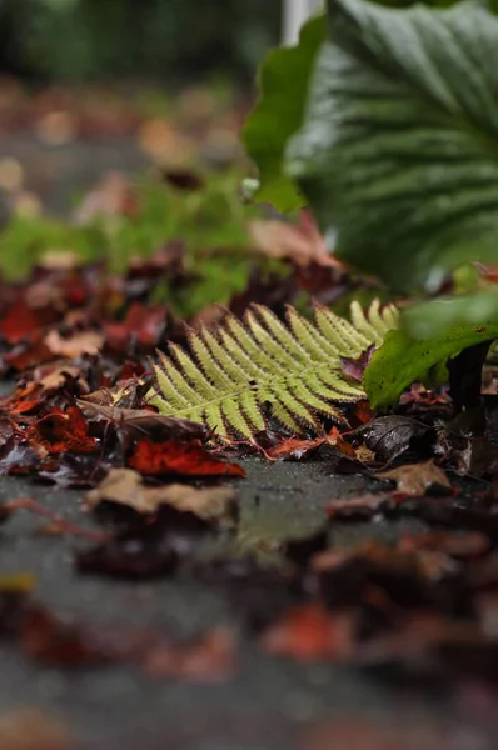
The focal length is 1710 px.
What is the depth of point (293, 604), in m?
0.660
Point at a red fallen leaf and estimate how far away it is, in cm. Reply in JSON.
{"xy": [179, 460], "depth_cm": 78.7}
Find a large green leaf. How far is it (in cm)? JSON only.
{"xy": [280, 114], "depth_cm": 85.3}
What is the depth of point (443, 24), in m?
0.771
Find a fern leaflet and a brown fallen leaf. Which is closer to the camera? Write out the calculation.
Fern leaflet: at (267, 368), depth: about 89.4 cm
Brown fallen leaf: at (164, 495), depth: about 74.6 cm
Depths: 74.6 < 89.4
Answer: brown fallen leaf
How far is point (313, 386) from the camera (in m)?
0.878
